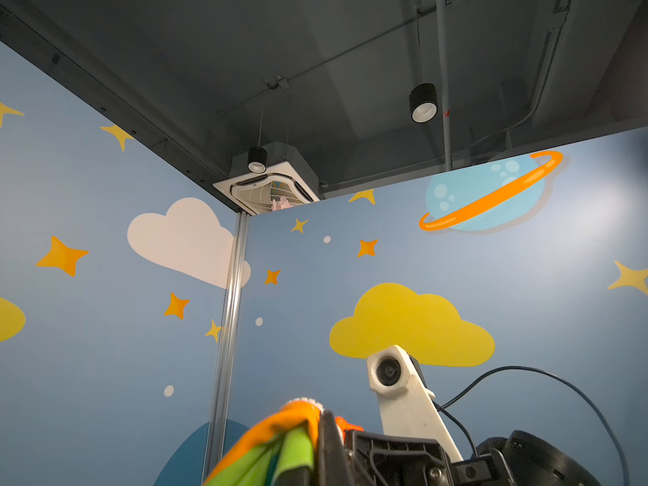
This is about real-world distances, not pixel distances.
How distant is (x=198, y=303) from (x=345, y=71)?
2194 mm

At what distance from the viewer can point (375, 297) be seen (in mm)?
654

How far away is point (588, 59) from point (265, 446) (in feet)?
8.864

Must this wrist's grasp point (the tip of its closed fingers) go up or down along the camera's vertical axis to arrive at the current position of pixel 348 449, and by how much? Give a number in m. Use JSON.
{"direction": "down", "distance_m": 0.025}

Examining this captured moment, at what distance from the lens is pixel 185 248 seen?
26.93 inches

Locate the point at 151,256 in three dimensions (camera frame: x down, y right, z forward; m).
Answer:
(0.032, -0.398, 0.603)

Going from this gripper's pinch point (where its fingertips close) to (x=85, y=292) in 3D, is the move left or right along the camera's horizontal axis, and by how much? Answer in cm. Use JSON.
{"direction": "left", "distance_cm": 44.2}

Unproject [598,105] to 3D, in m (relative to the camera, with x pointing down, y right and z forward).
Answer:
(-0.933, 2.005, 2.183)

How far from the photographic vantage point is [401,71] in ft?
7.522

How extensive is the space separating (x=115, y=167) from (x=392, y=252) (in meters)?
0.637

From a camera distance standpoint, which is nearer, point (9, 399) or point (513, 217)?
point (9, 399)

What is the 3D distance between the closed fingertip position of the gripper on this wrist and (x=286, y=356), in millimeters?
650

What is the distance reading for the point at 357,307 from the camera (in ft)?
2.174

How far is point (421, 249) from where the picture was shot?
2.130ft

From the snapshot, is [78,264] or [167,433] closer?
[78,264]

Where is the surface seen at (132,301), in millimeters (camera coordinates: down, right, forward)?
(118, -410, 551)

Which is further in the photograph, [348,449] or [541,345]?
[541,345]

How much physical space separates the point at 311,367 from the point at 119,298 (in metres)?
0.449

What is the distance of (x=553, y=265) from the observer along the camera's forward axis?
0.546 meters

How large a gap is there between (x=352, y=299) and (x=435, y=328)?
198 mm

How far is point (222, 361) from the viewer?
2.406 ft

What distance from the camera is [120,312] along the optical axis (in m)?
0.528

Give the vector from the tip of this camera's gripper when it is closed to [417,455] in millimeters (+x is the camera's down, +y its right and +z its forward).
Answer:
(44, 53, 45)

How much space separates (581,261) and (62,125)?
987 millimetres

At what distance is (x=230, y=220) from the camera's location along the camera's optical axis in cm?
84.2

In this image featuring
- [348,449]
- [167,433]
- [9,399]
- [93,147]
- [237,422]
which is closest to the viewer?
[348,449]

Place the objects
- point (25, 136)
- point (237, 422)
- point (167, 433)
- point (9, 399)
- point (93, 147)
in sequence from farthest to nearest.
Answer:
point (237, 422) > point (167, 433) > point (93, 147) > point (25, 136) > point (9, 399)
